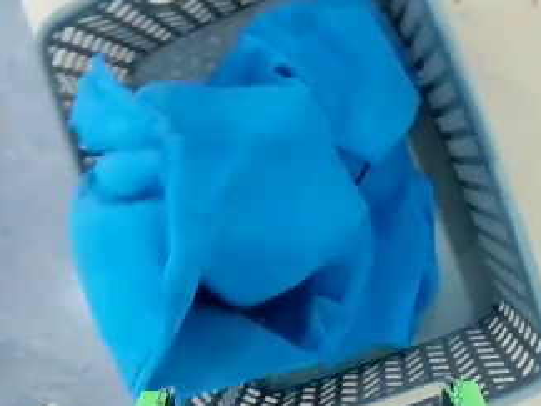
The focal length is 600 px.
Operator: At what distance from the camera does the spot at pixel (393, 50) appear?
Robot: I'd say 370 mm.
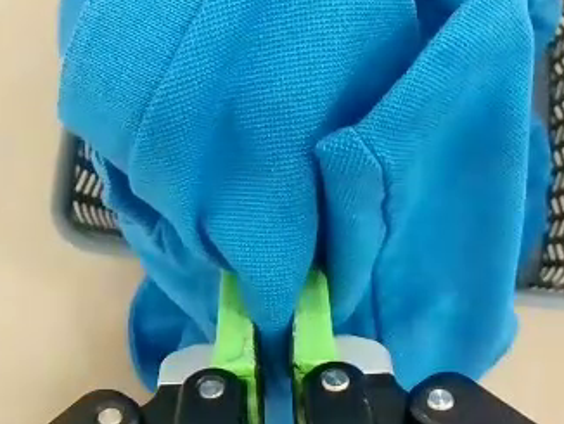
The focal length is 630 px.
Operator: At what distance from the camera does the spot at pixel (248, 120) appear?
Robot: I'd say 115 mm.
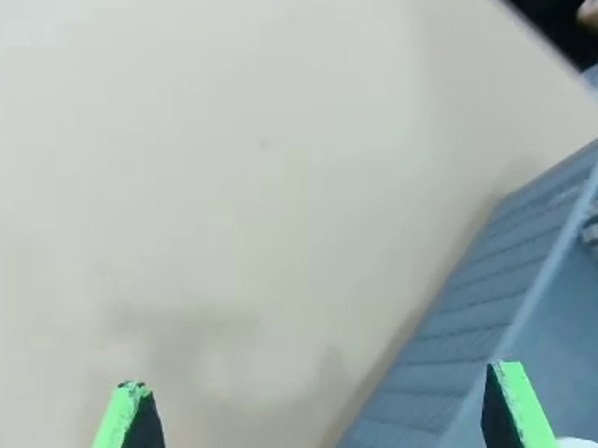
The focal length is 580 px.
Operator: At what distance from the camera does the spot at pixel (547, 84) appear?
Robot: I'd say 383 mm.
